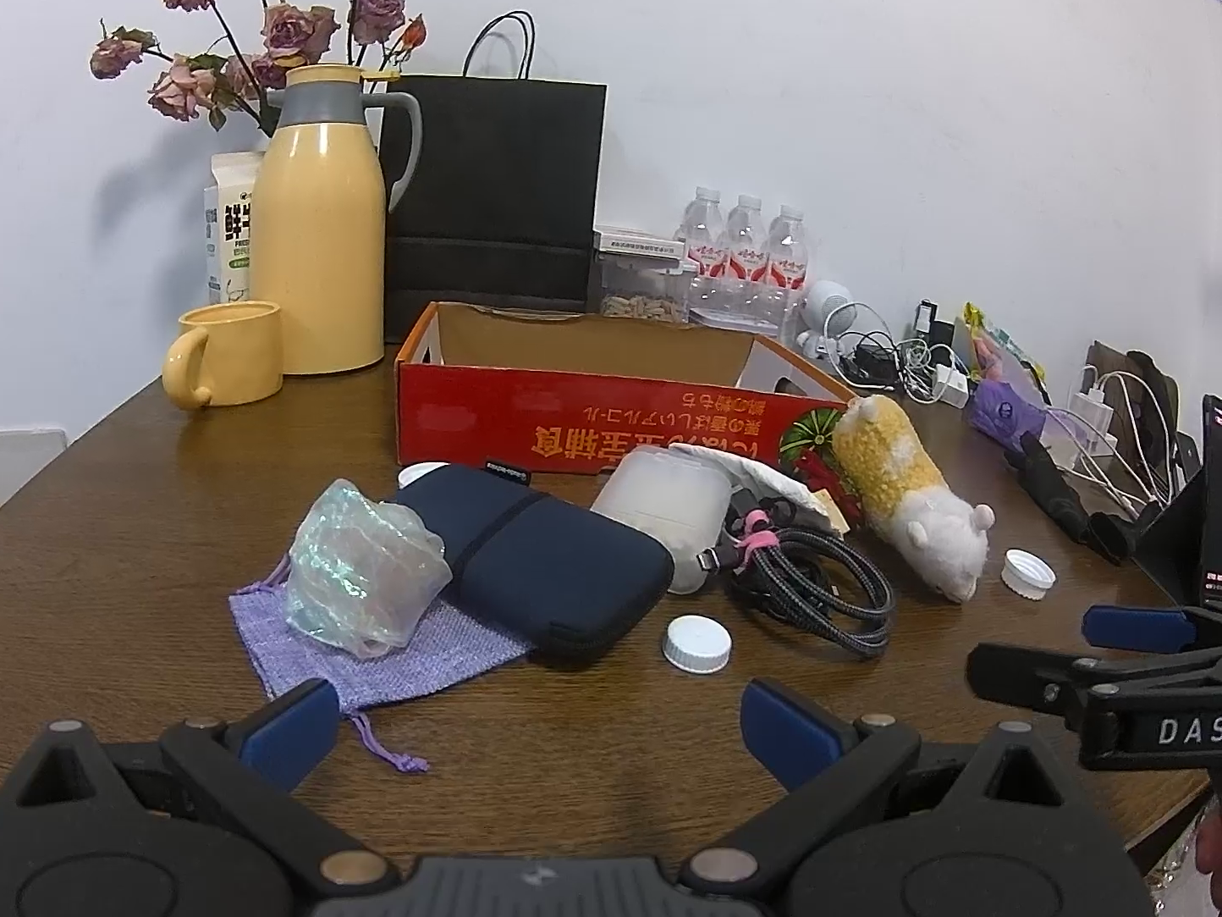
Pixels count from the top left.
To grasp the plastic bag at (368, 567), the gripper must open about 5.9 cm.
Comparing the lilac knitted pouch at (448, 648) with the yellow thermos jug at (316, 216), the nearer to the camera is the lilac knitted pouch.
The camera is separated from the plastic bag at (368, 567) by 22.8 cm.
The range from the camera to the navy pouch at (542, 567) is 25.6 cm.
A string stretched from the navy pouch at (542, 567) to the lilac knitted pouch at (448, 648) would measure 5.1 cm.
